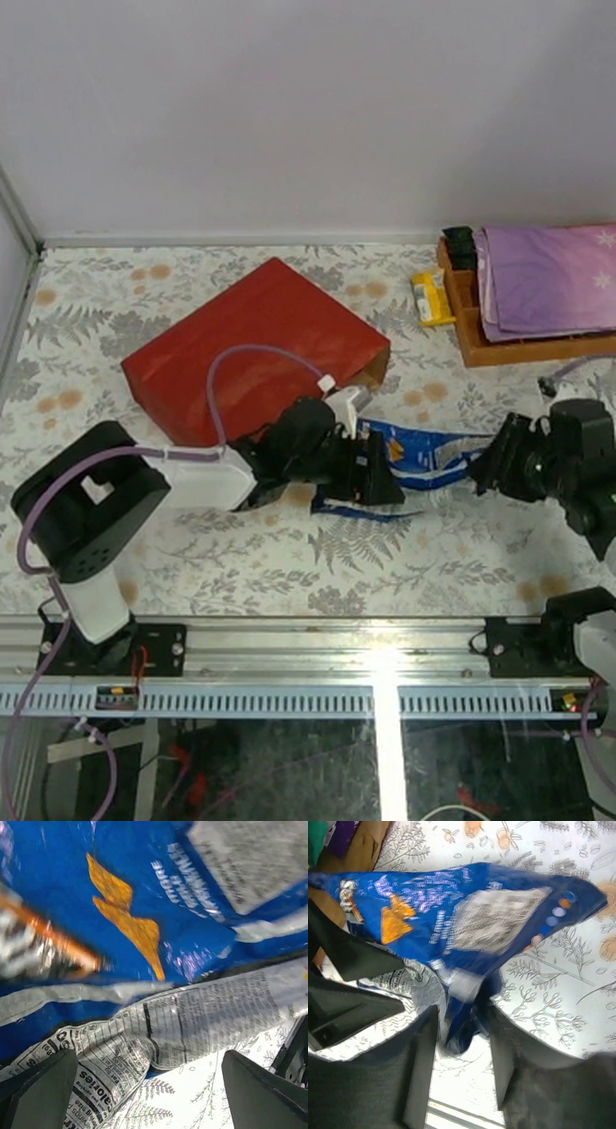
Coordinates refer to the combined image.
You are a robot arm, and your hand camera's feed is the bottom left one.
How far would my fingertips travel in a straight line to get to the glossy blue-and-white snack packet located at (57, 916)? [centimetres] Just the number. 7.5
